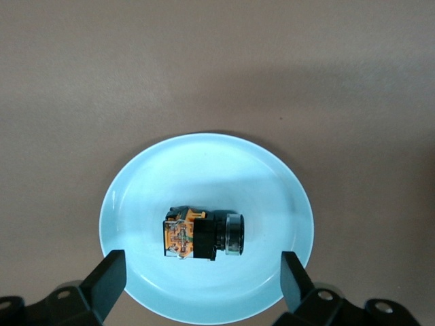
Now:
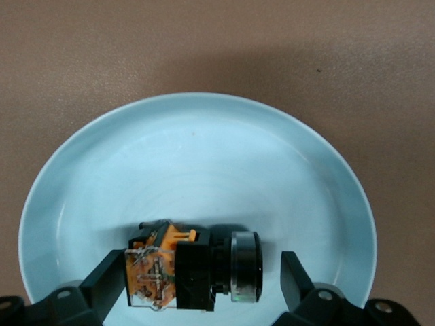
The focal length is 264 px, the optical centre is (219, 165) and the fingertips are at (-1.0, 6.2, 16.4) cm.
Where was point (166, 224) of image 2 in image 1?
[186, 208]
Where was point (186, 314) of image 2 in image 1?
[198, 261]
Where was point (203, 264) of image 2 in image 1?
[209, 231]
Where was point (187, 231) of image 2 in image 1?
[200, 213]
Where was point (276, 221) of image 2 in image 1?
[254, 208]
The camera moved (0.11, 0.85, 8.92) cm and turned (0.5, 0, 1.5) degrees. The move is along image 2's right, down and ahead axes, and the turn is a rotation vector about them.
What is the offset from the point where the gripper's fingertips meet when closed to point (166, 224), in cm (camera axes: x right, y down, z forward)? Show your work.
Match in image 1: (186, 208)
Lens distortion: small
Without the rotation = (186, 208) rotated by (-0.5, 0, -1.5) degrees = (187, 211)
Shift in x = 187 - 166 = 21 px
Pixels from centre = 187 - 219 = -32 px
Depth = (focal length * move right - pixels from centre * move ahead) / shift = (264 * 0.11 - (-32) * 8.92) / 21 = (29.04 - (-285.44)) / 21 = 314.48 / 21 = 15.0 cm
Right of the camera = (x - centre x) * depth / focal length = (166 - 219) * 15.0 / 264 = -3.0 cm
Down from the camera = (y - centre y) * depth / focal length = (224 - 165) * 15.0 / 264 = 3.4 cm
Offset = (right, down, depth) - fingertips = (-3.0, 3.4, 15.0) - (-1.0, 6.2, 16.4) = (-2.0, -2.8, -1.4) cm
Is that point where the fingertips would close? no
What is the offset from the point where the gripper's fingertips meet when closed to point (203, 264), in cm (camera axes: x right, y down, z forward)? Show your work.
Match in image 1: (209, 231)
Lens distortion: small
Without the rotation = (209, 231) rotated by (-0.5, 0, -1.5) degrees = (211, 234)
Shift in y = 234 - 264 = -30 px
Pixels from centre = 234 - 165 = 69 px
Depth = (focal length * move down - pixels from centre * move ahead) / shift = (264 * 0.85 - 69 * 8.92) / (-30) = (224.4 - 615.48) / (-30) = -391.08 / (-30) = 13.0 cm
Right of the camera = (x - centre x) * depth / focal length = (203 - 219) * 13.0 / 264 = -0.8 cm
Down from the camera = (y - centre y) * depth / focal length = (264 - 165) * 13.0 / 264 = 4.9 cm
Offset = (right, down, depth) - fingertips = (-0.8, 4.9, 13.0) - (-1.0, 6.2, 16.4) = (0.2, -1.3, -3.4) cm
Is that point where the fingertips would close? maybe
